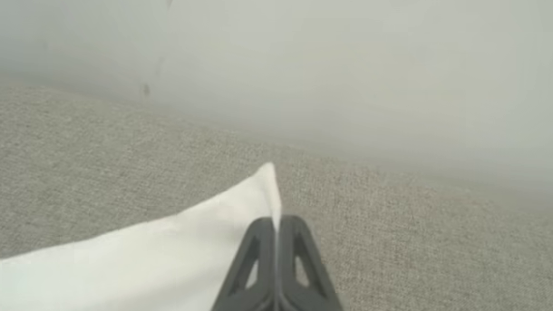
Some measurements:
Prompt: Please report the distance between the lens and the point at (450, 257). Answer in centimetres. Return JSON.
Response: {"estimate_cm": 17.8}

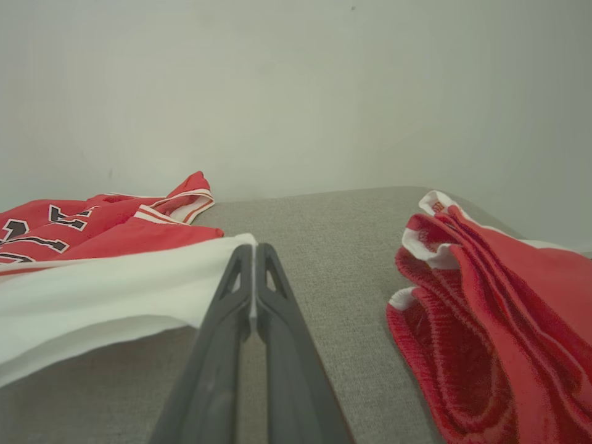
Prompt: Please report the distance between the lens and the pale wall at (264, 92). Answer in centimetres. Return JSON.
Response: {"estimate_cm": 46.0}

